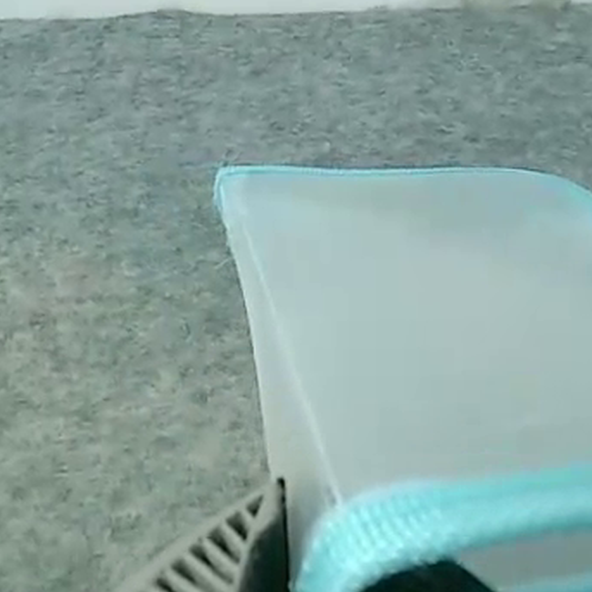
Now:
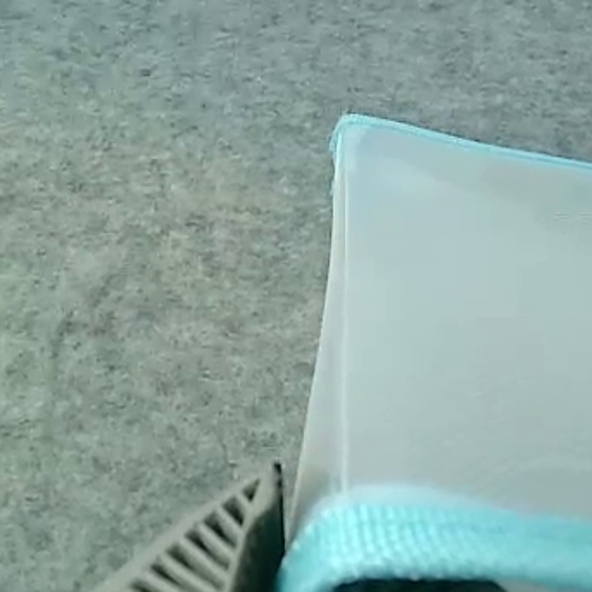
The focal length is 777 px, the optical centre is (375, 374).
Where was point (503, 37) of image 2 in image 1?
[324, 88]
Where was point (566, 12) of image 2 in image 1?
[379, 56]
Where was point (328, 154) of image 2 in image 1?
[166, 229]
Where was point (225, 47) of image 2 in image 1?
[52, 147]
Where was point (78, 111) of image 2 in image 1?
out of view
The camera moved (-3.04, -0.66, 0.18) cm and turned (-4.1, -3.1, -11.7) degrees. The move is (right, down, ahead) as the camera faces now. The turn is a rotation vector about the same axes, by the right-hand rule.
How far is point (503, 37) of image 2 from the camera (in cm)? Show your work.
In image 1: (324, 88)
Lens distortion: small
Without the rotation = (324, 88) rotated by (4.1, 3.1, 11.7) degrees = (431, 23)
Disparity in x = 431 - 503 = -72 px
Pixels from centre = 431 - 375 = 56 px
Depth = (focal length × move right - pixels from centre × move ahead) / disparity = (777 × (-3.04) - 56 × 0.18) / (-72) = (-2362.08 - 10.08) / (-72) = -2372.16 / (-72) = 32.9 cm
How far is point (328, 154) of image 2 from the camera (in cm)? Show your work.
In image 1: (166, 229)
Lens distortion: small
Without the rotation = (166, 229) rotated by (4.1, 3.1, 11.7) degrees = (246, 137)
Disparity in x = 246 - 328 = -82 px
Pixels from centre = 246 - 375 = -129 px
Depth = (focal length × move right - pixels from centre × move ahead) / disparity = (777 × (-3.04) - (-129) × 0.18) / (-82) = (-2362.08 - (-23.22)) / (-82) = -2338.86 / (-82) = 28.5 cm
